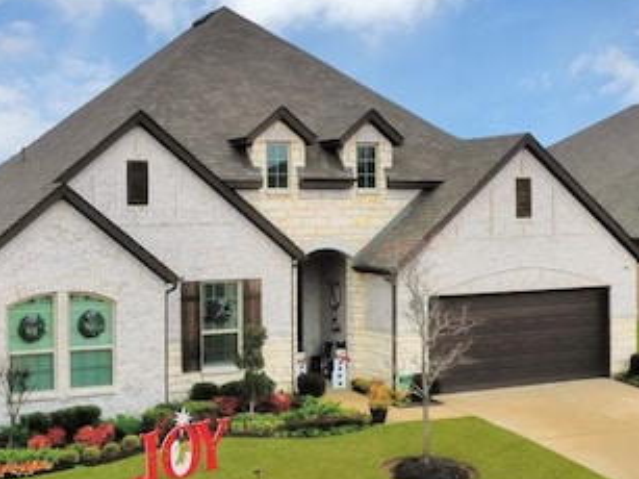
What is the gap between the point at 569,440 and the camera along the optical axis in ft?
61.4

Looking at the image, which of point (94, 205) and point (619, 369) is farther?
point (619, 369)

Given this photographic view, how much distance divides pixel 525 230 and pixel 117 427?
1224 cm

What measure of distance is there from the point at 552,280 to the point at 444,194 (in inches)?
153

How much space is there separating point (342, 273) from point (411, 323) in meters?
3.34

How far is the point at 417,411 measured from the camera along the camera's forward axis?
21549mm

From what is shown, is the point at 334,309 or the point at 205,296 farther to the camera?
the point at 334,309

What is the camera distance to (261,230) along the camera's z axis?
73.4ft

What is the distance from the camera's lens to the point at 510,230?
79.7 ft

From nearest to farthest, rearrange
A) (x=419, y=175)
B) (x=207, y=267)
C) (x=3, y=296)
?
(x=3, y=296) → (x=207, y=267) → (x=419, y=175)

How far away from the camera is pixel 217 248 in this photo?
22.1 meters

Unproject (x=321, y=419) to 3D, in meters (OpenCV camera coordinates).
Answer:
(0.05, 3.97, 19.58)

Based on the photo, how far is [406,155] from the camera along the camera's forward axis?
88.1 feet

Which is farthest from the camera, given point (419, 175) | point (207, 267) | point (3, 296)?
point (419, 175)

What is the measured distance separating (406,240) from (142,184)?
284 inches

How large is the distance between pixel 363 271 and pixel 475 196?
3.76 m

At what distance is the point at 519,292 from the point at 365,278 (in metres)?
4.30

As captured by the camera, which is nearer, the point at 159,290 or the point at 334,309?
the point at 159,290

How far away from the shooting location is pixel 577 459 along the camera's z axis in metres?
17.4

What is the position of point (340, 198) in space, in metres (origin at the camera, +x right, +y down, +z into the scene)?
(0.60, -1.18, 25.30)

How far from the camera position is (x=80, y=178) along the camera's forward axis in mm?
21077

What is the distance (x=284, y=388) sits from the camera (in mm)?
22690

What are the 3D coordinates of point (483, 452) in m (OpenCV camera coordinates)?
(3.30, 4.28, 17.80)
